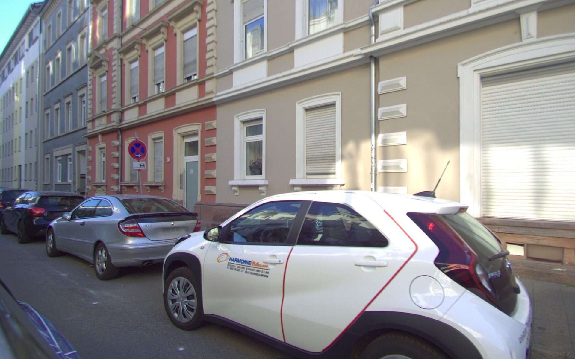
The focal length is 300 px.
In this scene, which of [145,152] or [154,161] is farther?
[154,161]

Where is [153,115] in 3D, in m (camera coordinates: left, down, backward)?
(5.26, -2.51, -12.16)

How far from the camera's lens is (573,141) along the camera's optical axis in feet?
15.0

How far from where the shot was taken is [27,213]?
8.01 metres

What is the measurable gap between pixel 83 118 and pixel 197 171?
12.7 metres

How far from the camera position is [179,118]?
11266 mm

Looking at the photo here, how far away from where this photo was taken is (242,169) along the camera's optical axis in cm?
928

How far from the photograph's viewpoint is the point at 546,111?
4740 mm

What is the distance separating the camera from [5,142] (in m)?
33.5

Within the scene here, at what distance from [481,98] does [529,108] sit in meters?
0.71

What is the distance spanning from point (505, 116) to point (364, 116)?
2.54 meters

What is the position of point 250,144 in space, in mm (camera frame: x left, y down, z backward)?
(1047, -1068, -9698)

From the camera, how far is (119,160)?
14.4 metres

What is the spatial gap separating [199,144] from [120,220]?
7.72 metres

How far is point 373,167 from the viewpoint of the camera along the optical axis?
624 cm

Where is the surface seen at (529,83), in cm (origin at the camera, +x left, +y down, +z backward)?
(-403, -151, -488)

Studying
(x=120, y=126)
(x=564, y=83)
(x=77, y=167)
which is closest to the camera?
(x=564, y=83)

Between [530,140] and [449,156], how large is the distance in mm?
1177

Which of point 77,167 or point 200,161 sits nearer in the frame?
point 200,161

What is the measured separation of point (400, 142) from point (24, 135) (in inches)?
1322

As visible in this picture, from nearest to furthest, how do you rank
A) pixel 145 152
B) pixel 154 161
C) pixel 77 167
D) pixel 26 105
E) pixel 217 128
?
1. pixel 145 152
2. pixel 217 128
3. pixel 154 161
4. pixel 77 167
5. pixel 26 105

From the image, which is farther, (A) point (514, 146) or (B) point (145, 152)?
(B) point (145, 152)

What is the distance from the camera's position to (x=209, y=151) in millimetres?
10126
